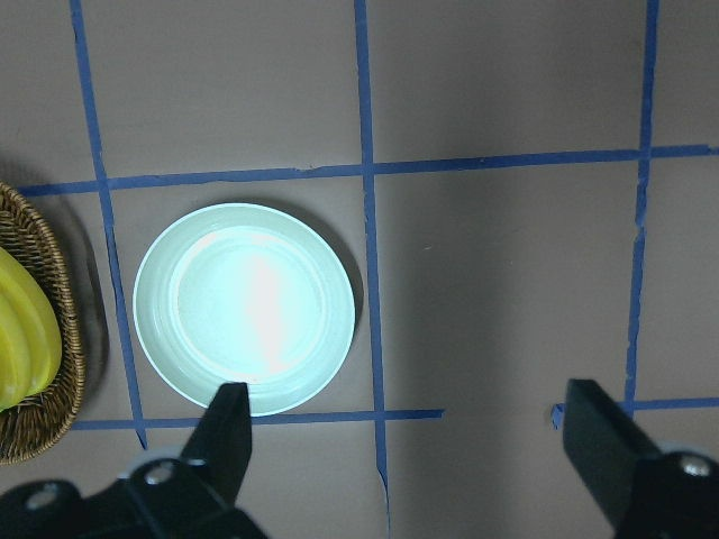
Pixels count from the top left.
Along the gripper's pointing direction, how far is the fingertip plane from the plate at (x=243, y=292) (cm)?
31.4
Estimate the left/right move needed to align the gripper with the plate. Report lengths in cm. Count left as positive.
+13.3
